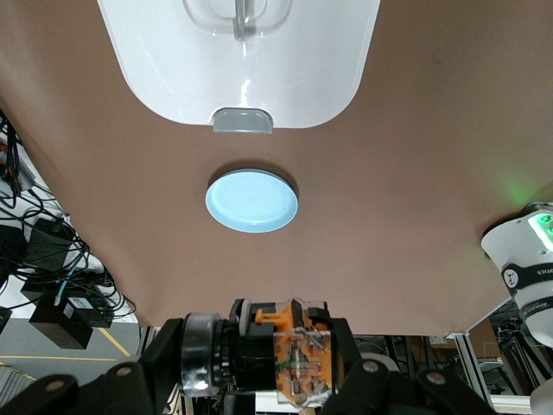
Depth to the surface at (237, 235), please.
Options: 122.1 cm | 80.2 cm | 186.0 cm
80.2 cm
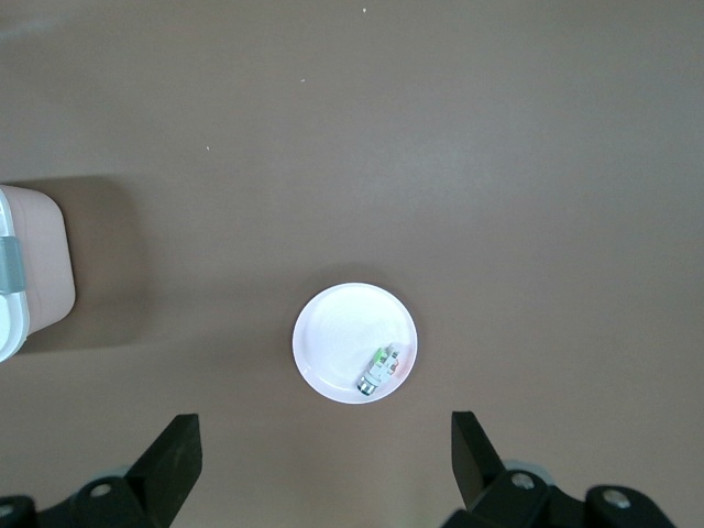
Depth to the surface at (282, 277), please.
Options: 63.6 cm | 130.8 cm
63.6 cm
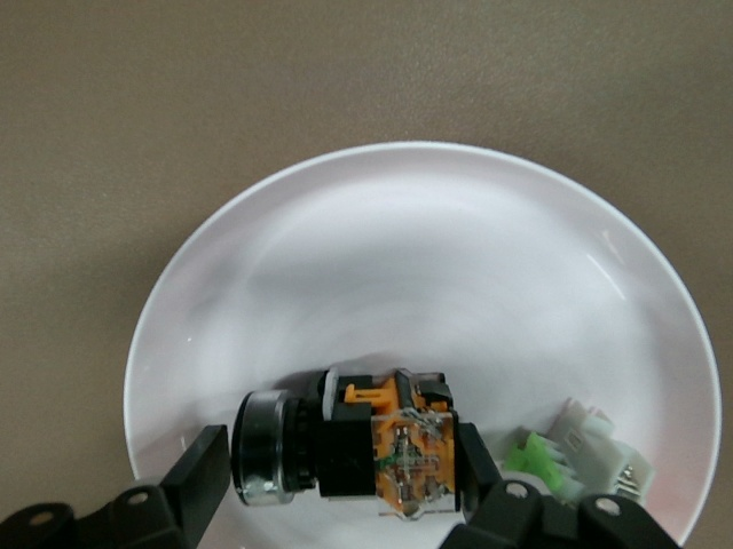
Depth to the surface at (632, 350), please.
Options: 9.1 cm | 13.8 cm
13.8 cm
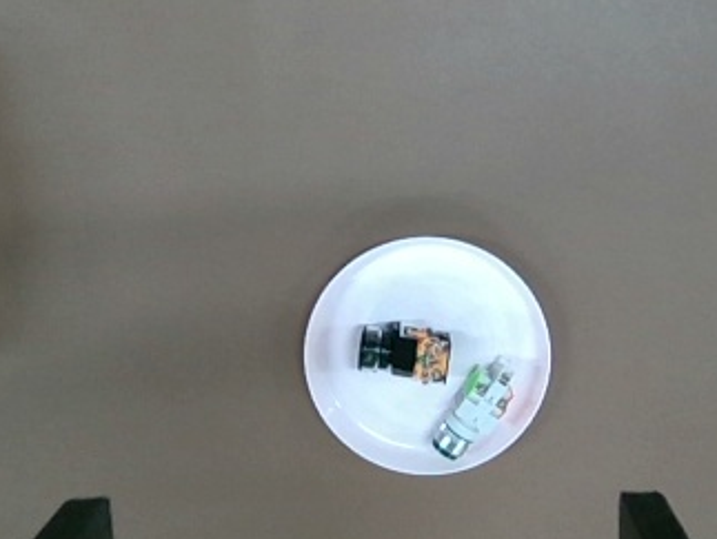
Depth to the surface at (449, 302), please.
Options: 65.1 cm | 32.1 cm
65.1 cm
